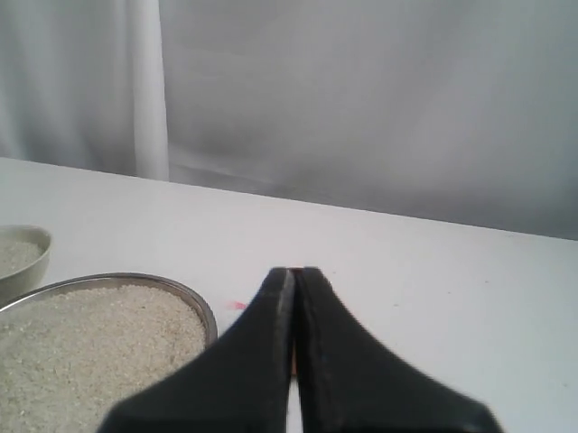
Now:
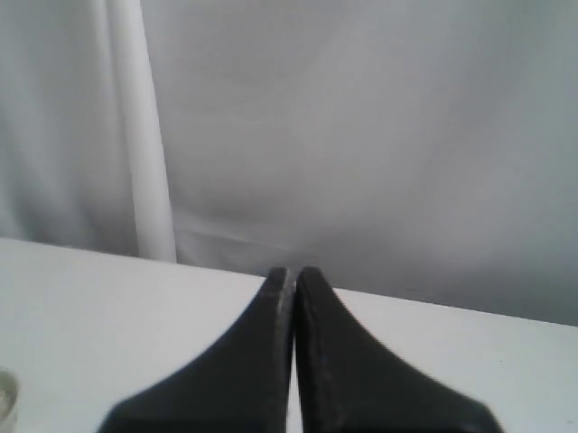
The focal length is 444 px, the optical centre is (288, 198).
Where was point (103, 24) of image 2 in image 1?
out of view
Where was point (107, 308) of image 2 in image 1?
[114, 207]
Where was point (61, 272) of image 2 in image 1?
[71, 183]
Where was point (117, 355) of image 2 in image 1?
[126, 235]
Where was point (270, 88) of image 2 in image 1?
[262, 30]
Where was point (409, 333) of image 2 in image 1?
[368, 231]
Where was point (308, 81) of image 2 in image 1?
[295, 25]
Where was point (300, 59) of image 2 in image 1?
[289, 4]
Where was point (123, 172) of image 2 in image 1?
[126, 104]
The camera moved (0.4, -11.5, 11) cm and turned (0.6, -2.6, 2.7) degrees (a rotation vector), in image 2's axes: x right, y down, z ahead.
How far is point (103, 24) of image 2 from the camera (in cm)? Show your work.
Same point in image 1: out of view, so can't triangulate
Estimated depth ≈ 64.9 cm
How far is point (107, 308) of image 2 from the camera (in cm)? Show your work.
Same point in image 1: (114, 207)
Lens distortion: small
Without the rotation = (114, 207) rotated by (-0.6, 2.6, -2.7) degrees = (137, 219)
Shift in y = 219 - 308 = -89 px
Pixels from centre = 219 - 198 = 21 px
Depth = (focal length × move down - pixels from centre × move ahead) / shift = (444 × (-11.5) - 21 × 11) / (-89) = (-5106 - 231) / (-89) = -5337 / (-89) = 60.0 cm
